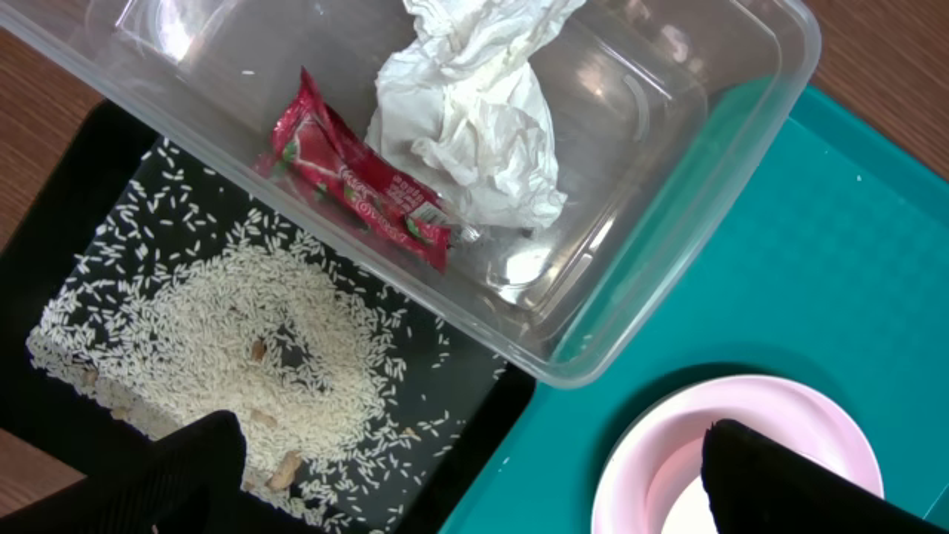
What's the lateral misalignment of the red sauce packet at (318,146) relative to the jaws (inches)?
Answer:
3.3 inches to the left or so.
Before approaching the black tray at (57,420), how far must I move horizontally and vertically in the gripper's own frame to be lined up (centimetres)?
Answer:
Go 25.1 centimetres to the left and 13.6 centimetres down.
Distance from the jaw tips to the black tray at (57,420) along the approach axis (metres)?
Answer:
Still 0.145 metres.
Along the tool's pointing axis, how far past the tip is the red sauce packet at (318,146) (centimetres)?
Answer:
It's 18.6 centimetres.
